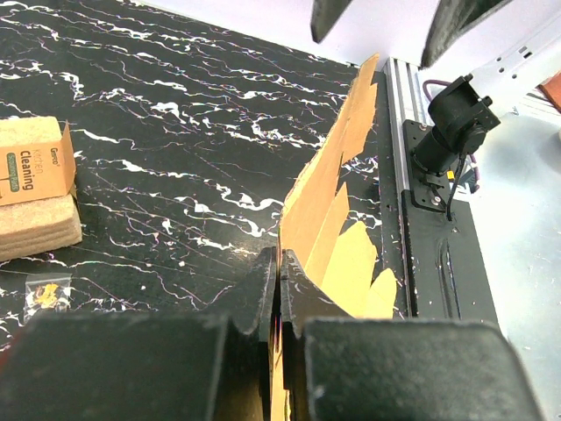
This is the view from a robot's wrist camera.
### Turning the image 90 degrees counterclockwise, in which half would the small plastic bag at pixel [47, 291] land, bottom or top?
1: bottom
2: top
1

### Trimming one side off the image so that the cardboard at pixel [38, 164] is cut out, which side goes, the left or right?
1: left
2: right
1

### If the small plastic bag at pixel [47, 291] gets towed away from the middle of the image, which side goes last, left or right?
1: right
2: left
1

